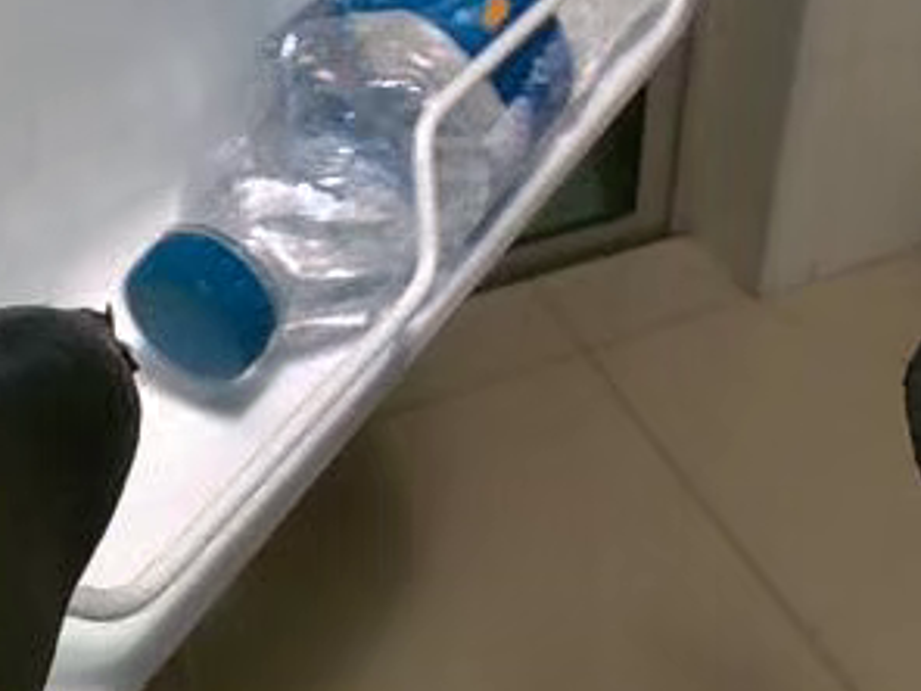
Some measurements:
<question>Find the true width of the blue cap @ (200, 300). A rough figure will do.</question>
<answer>I'd say 30 mm.</answer>
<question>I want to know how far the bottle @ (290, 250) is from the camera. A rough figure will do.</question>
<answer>It's roughly 262 mm from the lens.</answer>
